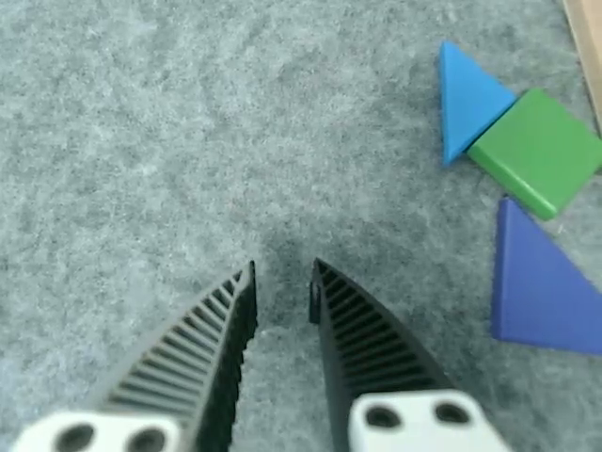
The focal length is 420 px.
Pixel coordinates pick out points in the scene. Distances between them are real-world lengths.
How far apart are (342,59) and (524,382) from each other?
132mm

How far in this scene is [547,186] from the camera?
0.140m

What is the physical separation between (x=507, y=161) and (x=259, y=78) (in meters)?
0.097

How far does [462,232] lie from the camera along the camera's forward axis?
0.494 ft

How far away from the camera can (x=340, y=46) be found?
0.169 m

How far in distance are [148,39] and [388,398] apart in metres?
0.166

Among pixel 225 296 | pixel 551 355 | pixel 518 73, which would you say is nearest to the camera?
pixel 225 296

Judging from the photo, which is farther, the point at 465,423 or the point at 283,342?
the point at 283,342

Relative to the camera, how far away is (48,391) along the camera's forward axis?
0.494 ft

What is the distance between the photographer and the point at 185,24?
17.6 centimetres

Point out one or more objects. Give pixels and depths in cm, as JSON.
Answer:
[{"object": "blue triangle", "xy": [467, 97], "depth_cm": 15.3}]

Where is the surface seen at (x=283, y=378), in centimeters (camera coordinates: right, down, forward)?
(-0.5, 5.2, 14.5)

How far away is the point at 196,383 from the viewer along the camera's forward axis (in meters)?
0.084

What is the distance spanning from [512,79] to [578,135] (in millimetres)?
33

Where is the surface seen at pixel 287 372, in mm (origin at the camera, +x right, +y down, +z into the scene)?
(-4, 50, 145)

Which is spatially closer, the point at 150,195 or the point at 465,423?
the point at 465,423

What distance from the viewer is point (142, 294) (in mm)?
155

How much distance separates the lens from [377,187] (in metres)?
0.156
